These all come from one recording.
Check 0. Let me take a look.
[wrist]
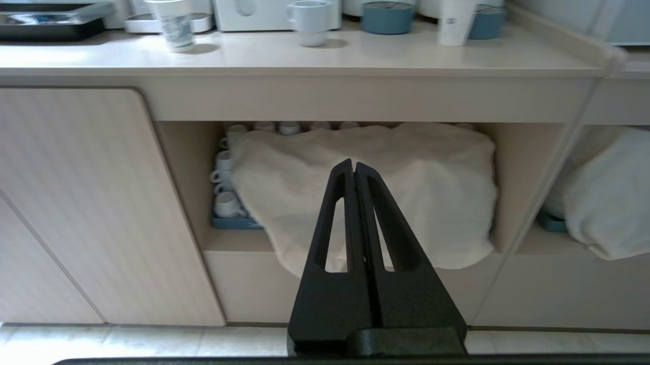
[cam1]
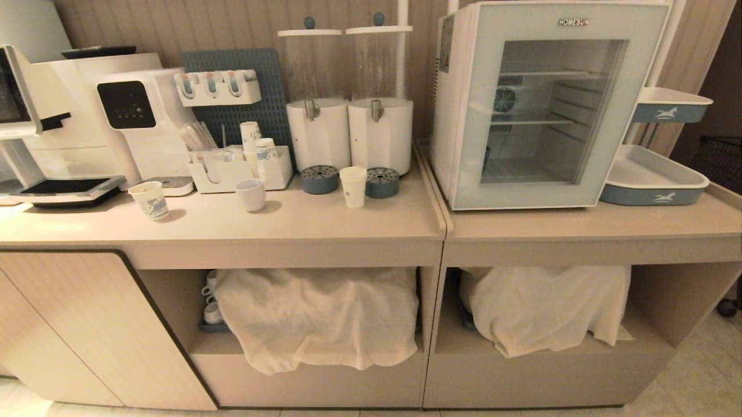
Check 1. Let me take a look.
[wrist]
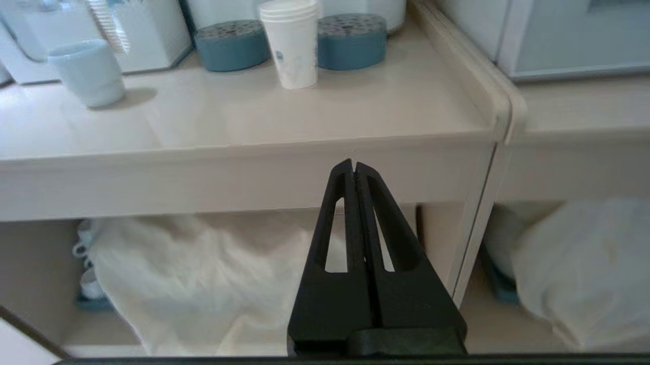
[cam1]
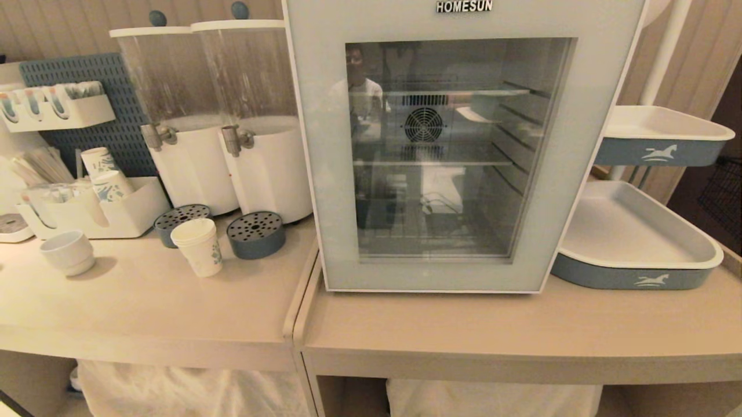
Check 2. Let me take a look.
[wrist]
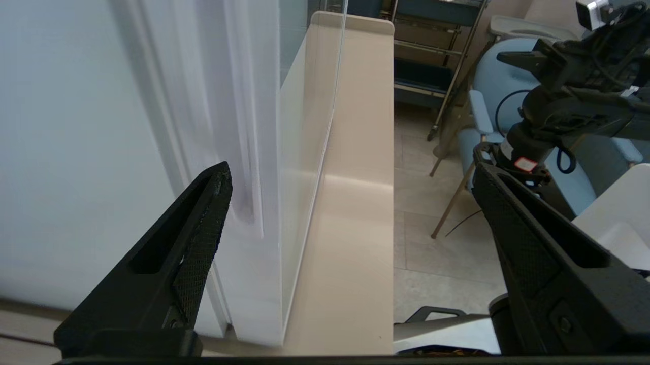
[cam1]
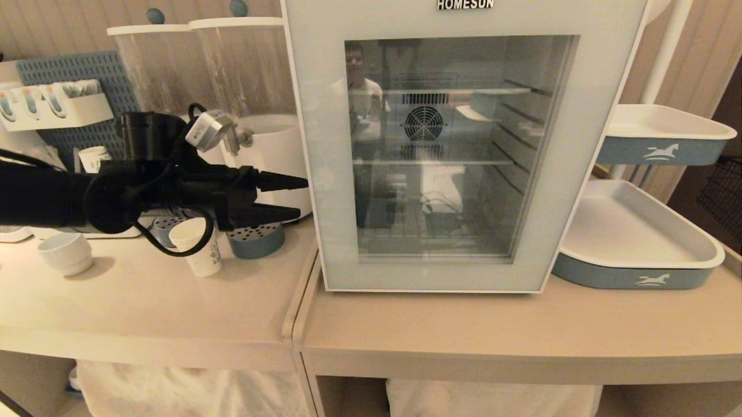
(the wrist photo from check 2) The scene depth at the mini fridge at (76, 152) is 141 mm.
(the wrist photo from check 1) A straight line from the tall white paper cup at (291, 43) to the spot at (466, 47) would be 236 mm long.
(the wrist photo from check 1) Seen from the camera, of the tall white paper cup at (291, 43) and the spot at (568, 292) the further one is the spot at (568, 292).
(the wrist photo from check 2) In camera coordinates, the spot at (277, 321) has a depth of 251 mm.
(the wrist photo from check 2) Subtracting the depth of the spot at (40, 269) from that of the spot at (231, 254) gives -45 mm.
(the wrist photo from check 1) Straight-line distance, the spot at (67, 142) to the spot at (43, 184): 60 mm.
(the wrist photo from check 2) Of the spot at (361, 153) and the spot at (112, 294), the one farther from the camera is the spot at (361, 153).
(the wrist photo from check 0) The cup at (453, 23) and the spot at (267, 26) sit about 406 mm from each other.
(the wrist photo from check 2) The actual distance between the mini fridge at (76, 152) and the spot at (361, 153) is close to 403 mm.
